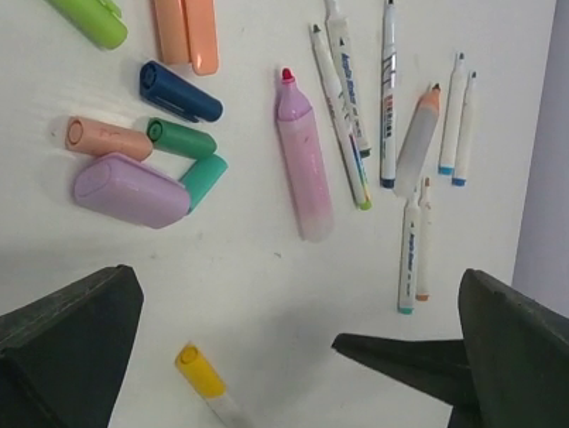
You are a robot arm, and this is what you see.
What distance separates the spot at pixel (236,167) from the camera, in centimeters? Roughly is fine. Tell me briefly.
28 centimetres or so.
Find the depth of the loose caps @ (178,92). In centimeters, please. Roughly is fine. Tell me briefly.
Roughly 23 centimetres.
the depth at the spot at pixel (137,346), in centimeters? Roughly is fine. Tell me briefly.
24 centimetres, roughly.
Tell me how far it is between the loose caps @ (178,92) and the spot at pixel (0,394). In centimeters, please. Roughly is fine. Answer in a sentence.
It's about 16 centimetres.
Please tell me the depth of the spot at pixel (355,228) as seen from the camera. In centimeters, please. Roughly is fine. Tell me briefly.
About 38 centimetres.
